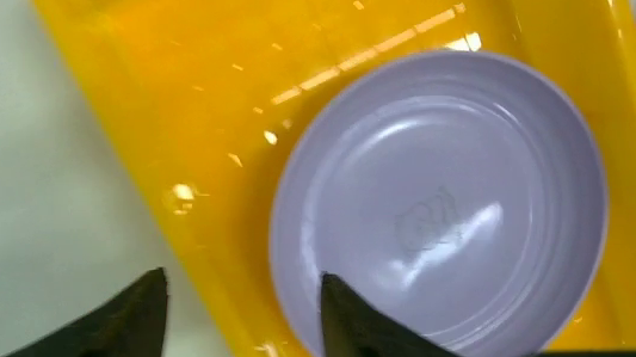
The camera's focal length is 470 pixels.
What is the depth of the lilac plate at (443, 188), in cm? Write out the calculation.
Real size: about 18.5 cm
Edges: (274, 202), (606, 213)
Apparent size = sqrt((606 - 274)^2 + (213 - 202)^2) = 332 px
Distance from the camera = focal length * real size / apparent size = 470 * 18.5 / 332 = 26.2 cm
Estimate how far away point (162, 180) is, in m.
0.23
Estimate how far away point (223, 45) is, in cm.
26.5
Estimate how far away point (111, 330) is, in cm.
9.5
